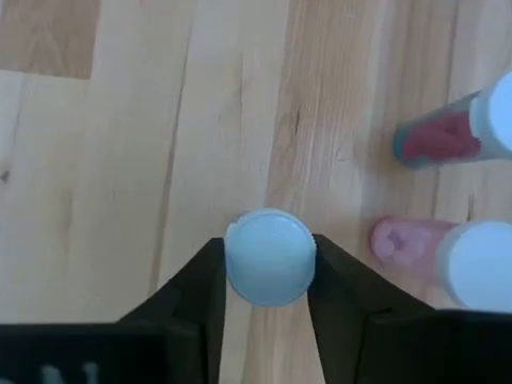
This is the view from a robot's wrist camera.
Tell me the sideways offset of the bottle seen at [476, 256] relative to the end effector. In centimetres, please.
right by 5.9 cm
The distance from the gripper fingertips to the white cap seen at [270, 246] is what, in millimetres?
about 17 mm
